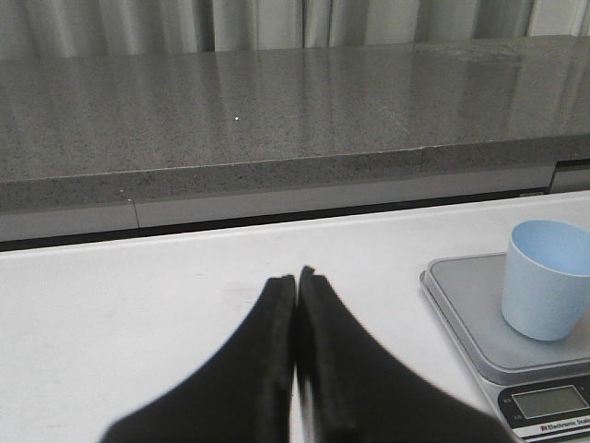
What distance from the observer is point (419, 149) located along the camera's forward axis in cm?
59.9

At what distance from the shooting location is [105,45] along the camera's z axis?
3.527ft

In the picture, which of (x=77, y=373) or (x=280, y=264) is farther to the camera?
(x=280, y=264)

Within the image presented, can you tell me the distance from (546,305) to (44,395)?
0.429 meters

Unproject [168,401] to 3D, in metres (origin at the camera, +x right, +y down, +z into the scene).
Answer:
(-0.018, 0.029, 0.065)

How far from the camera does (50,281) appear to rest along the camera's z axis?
1.705ft

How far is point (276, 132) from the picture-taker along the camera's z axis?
2.134ft

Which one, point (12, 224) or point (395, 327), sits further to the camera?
point (12, 224)

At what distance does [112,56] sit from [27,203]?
64.0 centimetres

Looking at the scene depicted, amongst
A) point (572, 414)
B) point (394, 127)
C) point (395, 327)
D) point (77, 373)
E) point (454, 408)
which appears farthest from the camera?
point (394, 127)

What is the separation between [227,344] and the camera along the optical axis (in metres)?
0.084

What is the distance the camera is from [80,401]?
0.386 metres

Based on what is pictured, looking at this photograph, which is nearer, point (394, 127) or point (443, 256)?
point (443, 256)

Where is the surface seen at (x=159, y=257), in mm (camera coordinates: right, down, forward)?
(-166, 69, 554)

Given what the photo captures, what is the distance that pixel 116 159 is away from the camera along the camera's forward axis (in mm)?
574

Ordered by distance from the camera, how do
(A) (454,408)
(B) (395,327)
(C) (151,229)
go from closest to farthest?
(A) (454,408)
(B) (395,327)
(C) (151,229)

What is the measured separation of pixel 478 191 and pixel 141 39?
82.6 centimetres

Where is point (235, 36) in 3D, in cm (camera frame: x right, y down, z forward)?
(-14.5, -39.5, 109.0)

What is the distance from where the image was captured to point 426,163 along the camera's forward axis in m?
0.613

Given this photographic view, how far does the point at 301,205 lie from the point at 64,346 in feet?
1.059

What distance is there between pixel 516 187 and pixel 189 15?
0.780m

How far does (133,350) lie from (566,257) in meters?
0.399

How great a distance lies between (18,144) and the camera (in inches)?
24.29
